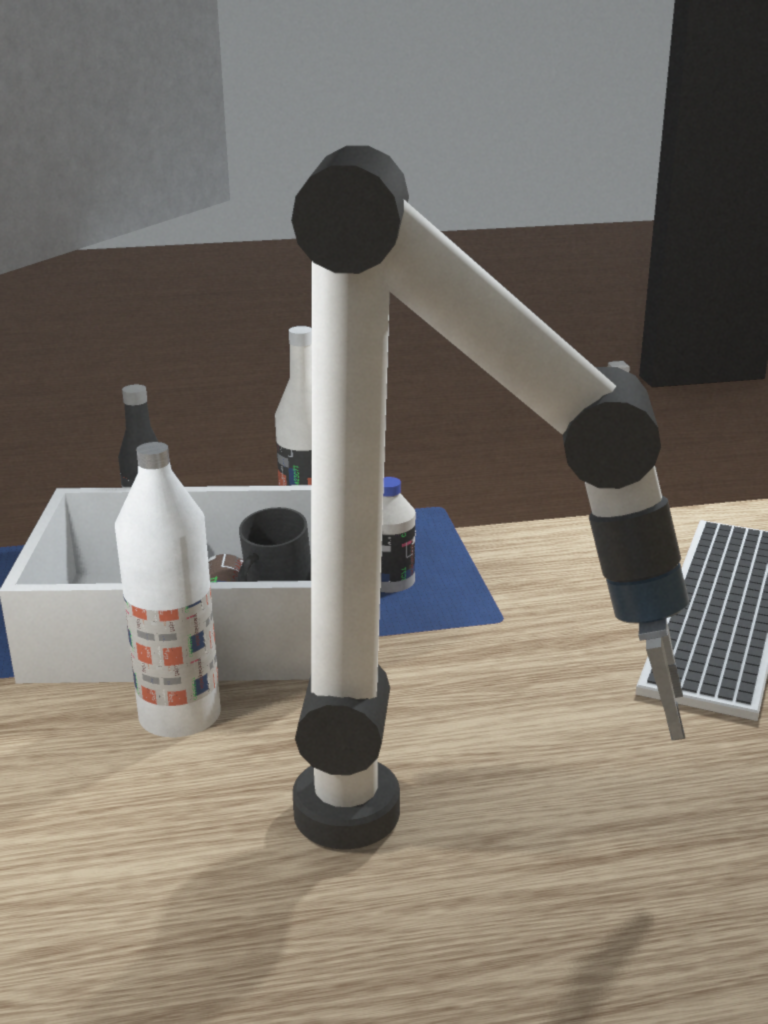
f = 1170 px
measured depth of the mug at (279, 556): 1.3m
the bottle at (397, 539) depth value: 1.5m
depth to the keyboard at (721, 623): 1.4m
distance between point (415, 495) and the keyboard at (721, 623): 1.8m
